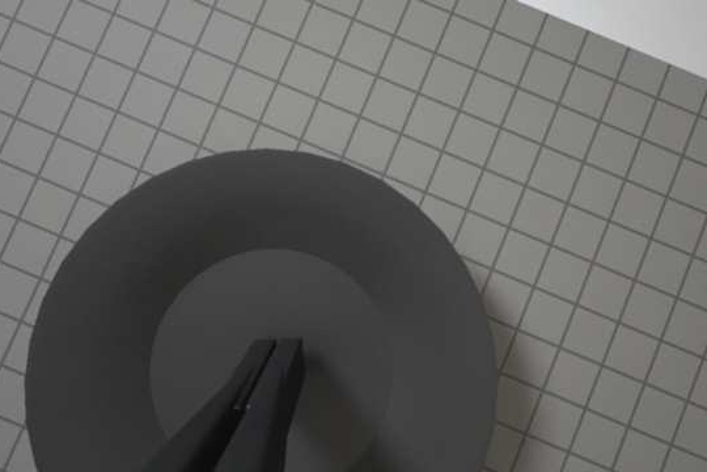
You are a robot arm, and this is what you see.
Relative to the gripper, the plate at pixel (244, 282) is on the left.
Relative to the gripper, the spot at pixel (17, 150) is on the left.
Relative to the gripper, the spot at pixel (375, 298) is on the right.
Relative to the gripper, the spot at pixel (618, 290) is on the right.
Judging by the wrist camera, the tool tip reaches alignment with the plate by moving up.
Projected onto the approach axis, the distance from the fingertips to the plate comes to 1.0 centimeters.
